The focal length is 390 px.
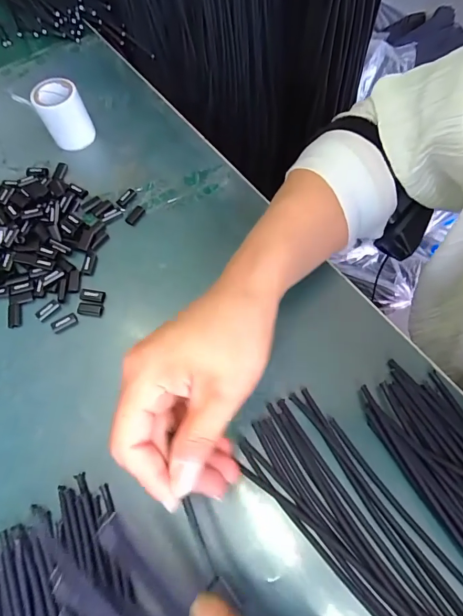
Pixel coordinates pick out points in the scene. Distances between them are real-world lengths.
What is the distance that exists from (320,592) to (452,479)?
0.11 m

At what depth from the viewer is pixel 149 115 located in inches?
16.32

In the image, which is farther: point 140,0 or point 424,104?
point 140,0

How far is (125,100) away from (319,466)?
1.362 ft

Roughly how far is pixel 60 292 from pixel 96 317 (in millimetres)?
41

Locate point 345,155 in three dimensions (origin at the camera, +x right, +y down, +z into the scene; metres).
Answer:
(0.081, -0.109, 0.269)

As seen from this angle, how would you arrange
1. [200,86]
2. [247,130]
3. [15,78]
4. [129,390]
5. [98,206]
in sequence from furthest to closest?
[247,130], [200,86], [15,78], [98,206], [129,390]

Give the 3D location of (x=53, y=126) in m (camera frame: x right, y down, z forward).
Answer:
(-0.173, -0.177, 0.375)

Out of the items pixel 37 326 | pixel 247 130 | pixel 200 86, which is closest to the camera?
pixel 37 326

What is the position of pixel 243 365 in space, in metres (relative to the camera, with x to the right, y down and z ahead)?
(0.006, 0.030, 0.205)

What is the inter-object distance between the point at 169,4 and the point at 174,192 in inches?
9.96

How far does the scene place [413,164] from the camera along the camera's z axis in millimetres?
265

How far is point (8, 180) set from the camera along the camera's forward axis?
38.5 centimetres

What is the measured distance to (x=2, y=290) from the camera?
13.10 inches

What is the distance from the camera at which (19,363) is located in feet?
1.02

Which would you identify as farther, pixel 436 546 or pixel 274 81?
pixel 274 81

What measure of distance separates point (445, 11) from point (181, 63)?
109.2cm

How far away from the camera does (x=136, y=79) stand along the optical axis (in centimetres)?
43.4

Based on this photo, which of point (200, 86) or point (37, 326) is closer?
point (37, 326)

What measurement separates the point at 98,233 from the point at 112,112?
16.5cm

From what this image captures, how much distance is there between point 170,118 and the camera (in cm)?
41.2

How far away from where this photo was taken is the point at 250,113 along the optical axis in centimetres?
55.7

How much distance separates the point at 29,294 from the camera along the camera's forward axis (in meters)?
0.33
